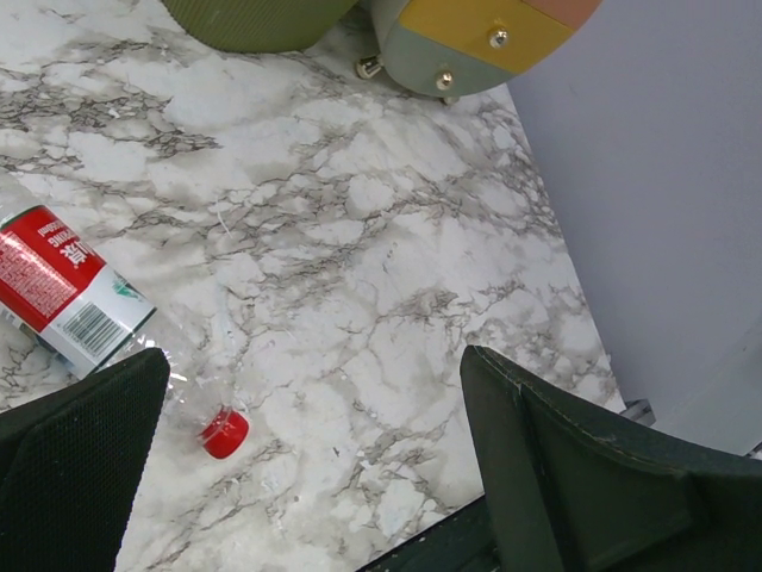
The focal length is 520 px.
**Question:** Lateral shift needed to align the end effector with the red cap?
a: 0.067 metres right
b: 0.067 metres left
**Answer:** b

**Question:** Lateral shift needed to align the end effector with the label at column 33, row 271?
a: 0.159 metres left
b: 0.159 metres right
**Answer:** a

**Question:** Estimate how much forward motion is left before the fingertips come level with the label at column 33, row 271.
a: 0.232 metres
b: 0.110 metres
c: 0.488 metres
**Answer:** b

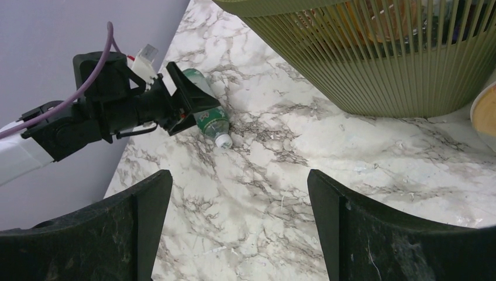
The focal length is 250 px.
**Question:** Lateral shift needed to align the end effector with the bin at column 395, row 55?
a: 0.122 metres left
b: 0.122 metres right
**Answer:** b

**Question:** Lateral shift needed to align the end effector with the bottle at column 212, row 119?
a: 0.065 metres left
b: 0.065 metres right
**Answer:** a

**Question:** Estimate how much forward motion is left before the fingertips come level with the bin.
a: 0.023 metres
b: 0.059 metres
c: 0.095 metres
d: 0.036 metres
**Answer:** c

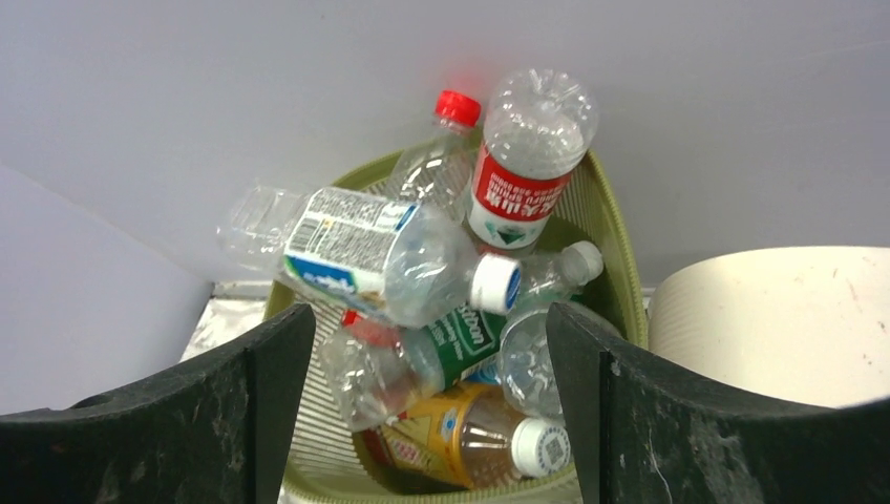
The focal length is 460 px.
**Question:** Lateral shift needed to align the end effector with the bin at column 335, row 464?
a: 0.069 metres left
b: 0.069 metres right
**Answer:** a

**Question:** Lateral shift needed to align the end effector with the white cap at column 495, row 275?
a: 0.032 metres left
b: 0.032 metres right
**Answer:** b

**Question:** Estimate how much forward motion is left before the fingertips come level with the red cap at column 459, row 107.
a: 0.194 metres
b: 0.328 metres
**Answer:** a

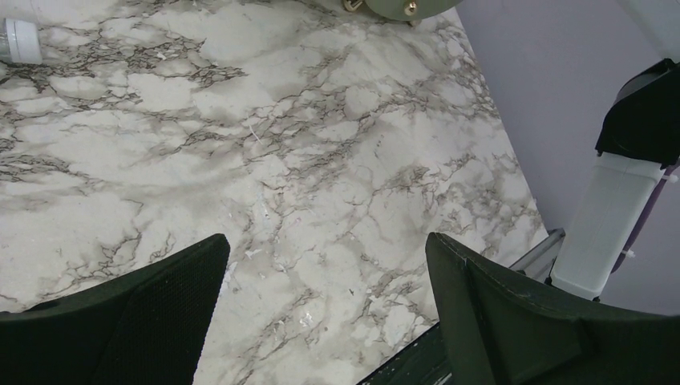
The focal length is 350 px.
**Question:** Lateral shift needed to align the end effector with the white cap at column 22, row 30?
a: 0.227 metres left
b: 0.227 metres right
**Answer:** a

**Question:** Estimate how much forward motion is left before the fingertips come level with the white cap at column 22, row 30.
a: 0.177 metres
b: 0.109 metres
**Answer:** a

